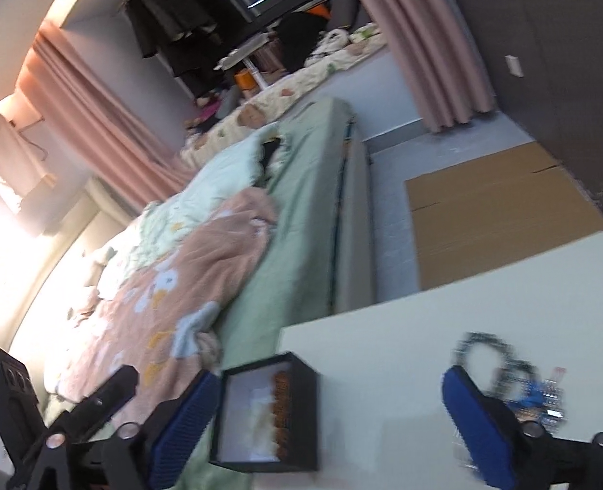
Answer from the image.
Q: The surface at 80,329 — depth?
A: Approximately 121.5 cm.
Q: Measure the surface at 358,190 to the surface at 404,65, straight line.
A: Approximately 74.7 cm.
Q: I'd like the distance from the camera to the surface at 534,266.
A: Approximately 23.9 cm.
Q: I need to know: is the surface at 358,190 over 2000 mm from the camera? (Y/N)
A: N.
